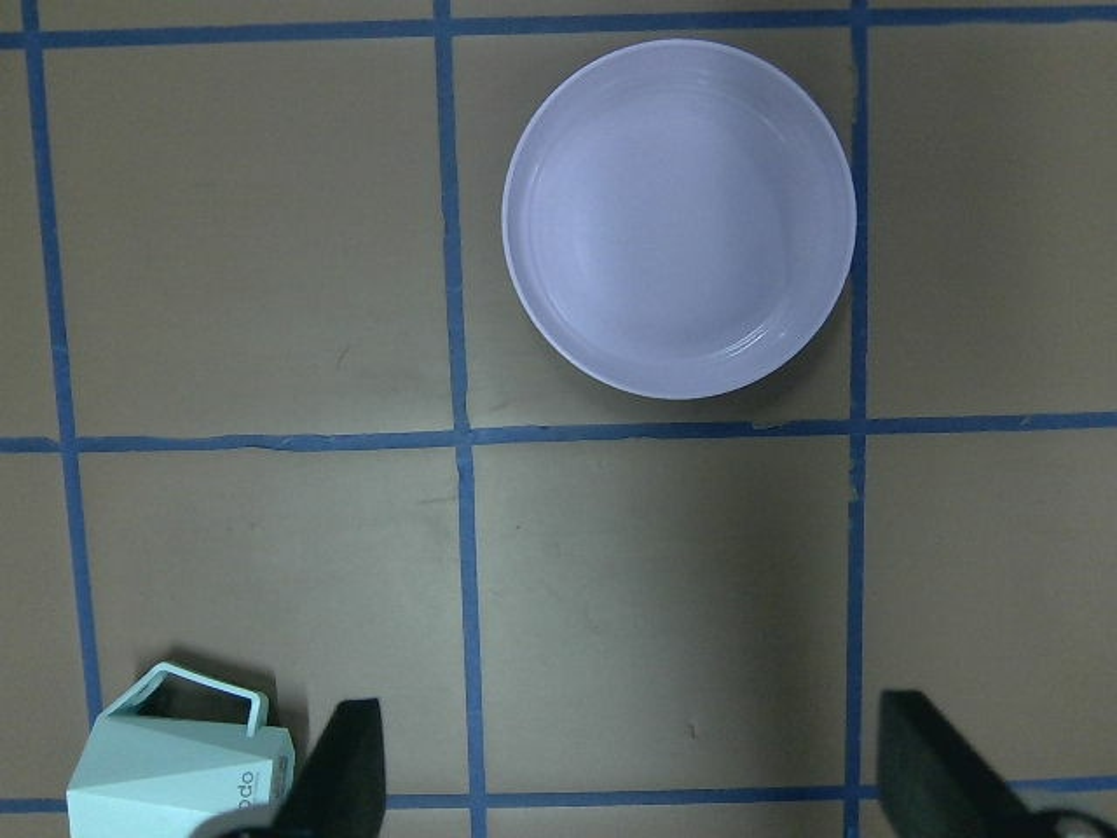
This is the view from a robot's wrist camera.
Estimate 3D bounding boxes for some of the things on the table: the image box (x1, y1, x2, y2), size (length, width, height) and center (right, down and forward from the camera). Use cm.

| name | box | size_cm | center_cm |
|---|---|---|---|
| white plate | [503, 40, 855, 398] | [19.6, 19.6, 2.0] | [7.0, -11.4, 47.5] |

